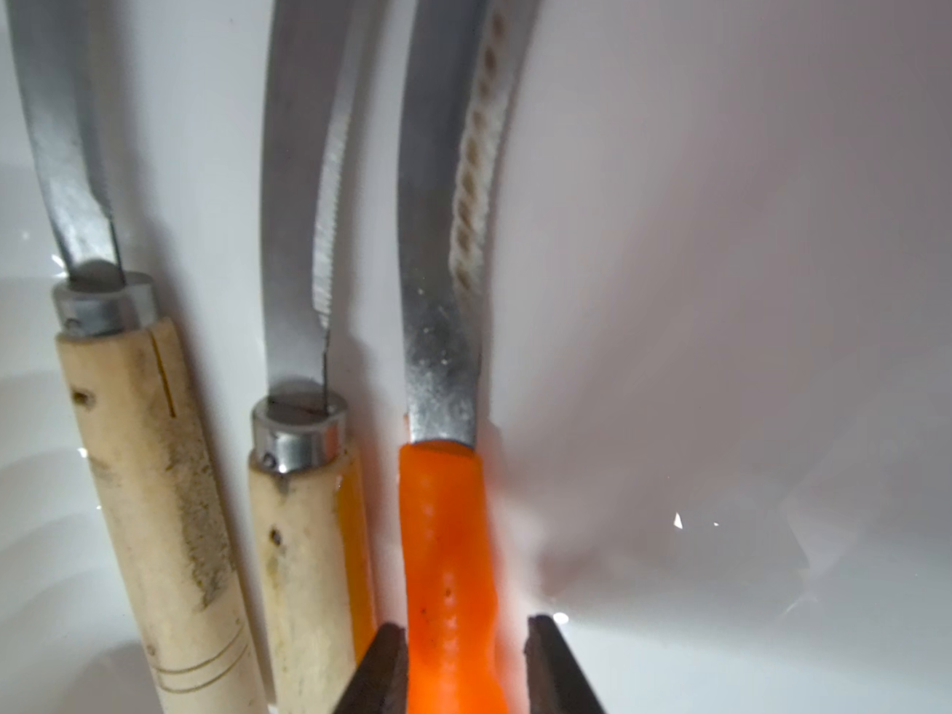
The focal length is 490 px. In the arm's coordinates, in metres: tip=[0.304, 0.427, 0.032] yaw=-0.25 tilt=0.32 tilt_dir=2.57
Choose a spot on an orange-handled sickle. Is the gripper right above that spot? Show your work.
Orange-handled sickle: at (445, 541)
Going straight down, the gripper lands at: (471, 652)
Gap right in the image ≈ -0.005 m
Gap up in the image ≈ 0.024 m
Image right, in the arm's axes = (cos(yaw), sin(yaw)) = (cos(-0.25), sin(-0.25)) = (0.969, -0.247)
Image up, in the arm's axes = (-sin(yaw), cos(yaw)) = (0.247, 0.969)
Move = gap right × image right + gap up × image up = -0.005 × (0.969, -0.247) + 0.024 × (0.247, 0.969) = (0.001, 0.024) m
Target = tip + move = (0.304, 0.427) + (0.001, 0.024) = (0.305, 0.451) m
Length of the move = √(0.001² + 0.024²) = 0.024 m
Lined up (within 0.02 m)? 0.024 ≥ 0.02, so no
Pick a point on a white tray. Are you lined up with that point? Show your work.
White tray: at (846, 330)
Going straight down, the gripper lands at: (471, 652)
Gap right in the image ≈ 0.051 m
Gap up in the image ≈ 0.063 m
Image right, in the arm's axes = (cos(yaw), sin(yaw)) = (cos(-0.25), sin(-0.25)) = (0.969, -0.247)
Image up, in the arm's axes = (-sin(yaw), cos(yaw)) = (0.247, 0.969)
Move = gap right × image right + gap up × image up = 0.051 × (0.969, -0.247) + 0.063 × (0.247, 0.969) = (0.065, 0.048) m
Target = tip + move = (0.304, 0.427) + (0.065, 0.048) = (0.369, 0.475) m
Length of the move = √(0.065² + 0.048²) = 0.081 m
Lined up (within 0.02 m)? 0.081 ≥ 0.02, so no
